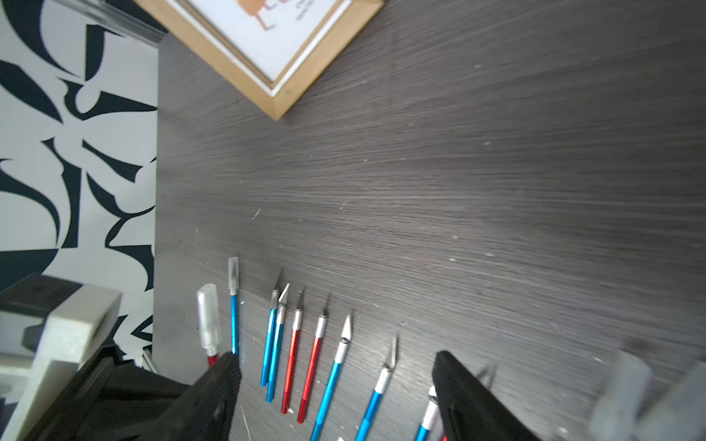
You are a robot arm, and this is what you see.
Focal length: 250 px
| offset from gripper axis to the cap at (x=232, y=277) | Left: 15 centimeters; down: 13 centimeters |
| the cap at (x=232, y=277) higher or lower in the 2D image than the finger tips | Higher |
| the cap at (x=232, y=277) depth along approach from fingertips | 21 centimeters |
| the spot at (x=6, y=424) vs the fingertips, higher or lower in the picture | Lower |
